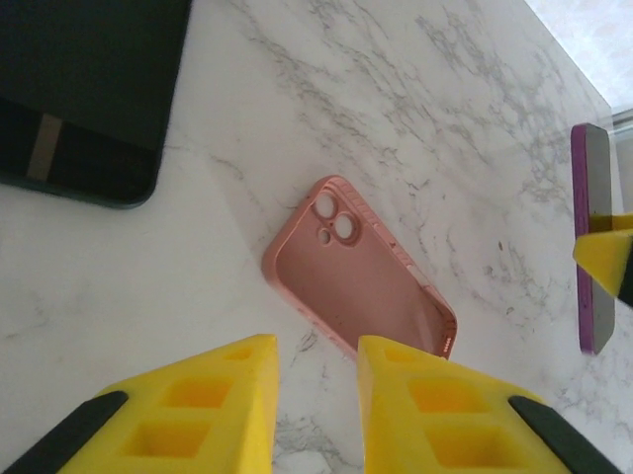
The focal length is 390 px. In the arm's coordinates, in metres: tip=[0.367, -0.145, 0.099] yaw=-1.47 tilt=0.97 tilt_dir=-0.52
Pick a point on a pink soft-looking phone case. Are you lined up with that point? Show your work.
Pink soft-looking phone case: pixel (357, 285)
Where the gripper would land if it went straight down: (184, 340)
Gap right in the picture ≈ 0.100 m
Gap up in the picture ≈ 0.029 m
Picture right, in the arm's axes = (cos(yaw), sin(yaw)) = (cos(-1.47), sin(-1.47)) = (0.101, -0.995)
Picture up, in the arm's axes = (-sin(yaw), cos(yaw)) = (0.995, 0.101)
Move = gap right · picture right + gap up · picture up = 0.100 · (0.101, -0.995) + 0.029 · (0.995, 0.101) = (0.039, -0.097) m
Target = tip + move = (0.367, -0.145) + (0.039, -0.097) = (0.406, -0.242) m
Distance to move = √(0.039² + (-0.097)²) = 0.105 m
Lined up (within 0.02 m)? 0.105 ≥ 0.02, so no
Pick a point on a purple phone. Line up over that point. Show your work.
Purple phone: pixel (589, 138)
Where the gripper would land if it went straight down: (184, 340)
Gap right in the picture ≈ 0.204 m
Gap up in the picture ≈ 0.119 m
Picture right, in the arm's axes = (cos(yaw), sin(yaw)) = (cos(-1.47), sin(-1.47)) = (0.101, -0.995)
Picture up, in the arm's axes = (-sin(yaw), cos(yaw)) = (0.995, 0.101)
Move = gap right · picture right + gap up · picture up = 0.204 · (0.101, -0.995) + 0.119 · (0.995, 0.101) = (0.139, -0.191) m
Target = tip + move = (0.367, -0.145) + (0.139, -0.191) = (0.506, -0.336) m
Distance to move = √(0.139² + (-0.191)²) = 0.236 m
Already lined up (within 0.02 m)? 0.236 ≥ 0.02, so no
